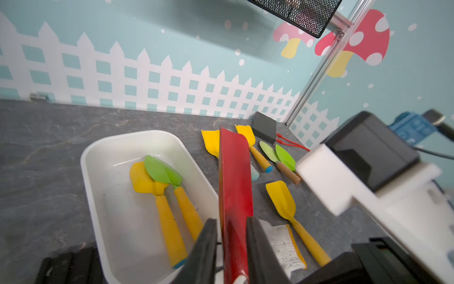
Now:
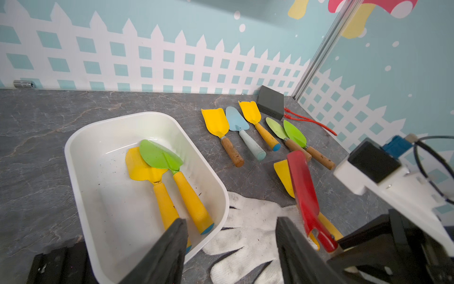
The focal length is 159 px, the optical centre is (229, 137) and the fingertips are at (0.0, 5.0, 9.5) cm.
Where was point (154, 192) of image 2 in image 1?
[156, 205]
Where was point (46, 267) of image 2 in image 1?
[52, 271]
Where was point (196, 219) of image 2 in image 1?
[193, 233]
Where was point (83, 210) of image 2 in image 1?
[96, 216]
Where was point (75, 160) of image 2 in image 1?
[89, 170]
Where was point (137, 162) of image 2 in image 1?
[142, 176]
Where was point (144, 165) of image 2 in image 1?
[148, 178]
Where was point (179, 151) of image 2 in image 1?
[179, 168]
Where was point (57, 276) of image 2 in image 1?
[62, 279]
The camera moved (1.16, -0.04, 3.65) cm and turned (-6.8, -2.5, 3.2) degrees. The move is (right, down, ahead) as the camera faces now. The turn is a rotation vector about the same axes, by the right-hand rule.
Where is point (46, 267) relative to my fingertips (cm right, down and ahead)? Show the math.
Match in image 1: (52, 271)
Lens distortion: small
Without the rotation = (52, 271) rotated by (6.8, 2.5, -3.2) degrees = (87, 245)
Shift in x = 87 − 46 = 41 px
Pixels from centre = 87 − 229 = -142 px
Depth = (focal length × move right − pixels from centre × move ahead) ÷ shift = (159 × 1.16 − (-142) × 3.65) ÷ 41 = (184.44 − (-518.3)) ÷ 41 = 702.74 ÷ 41 = 17.1 cm
Right of the camera ≈ -19.7 cm
Down from the camera ≈ 13.1 cm
Offset = (right, down, depth) − fingertips = (-19.7, 13.1, 17.1) − (0.0, 5.0, 9.5) = (-19.7, 8.1, 7.6) cm
Between the fingers? no
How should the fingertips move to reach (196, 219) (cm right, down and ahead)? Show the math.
Match in image 1: (193, 233)
Lens distortion: small, but non-square pixels can throw off triangulation
Estimated depth ≈ 24.2 cm
Right of the camera ≈ -5.0 cm
Down from the camera ≈ 11.7 cm
Offset = (right, down, depth) − fingertips = (-5.0, 11.7, 24.2) − (0.0, 5.0, 9.5) = (-5.0, 6.7, 14.7) cm
Between the fingers? no
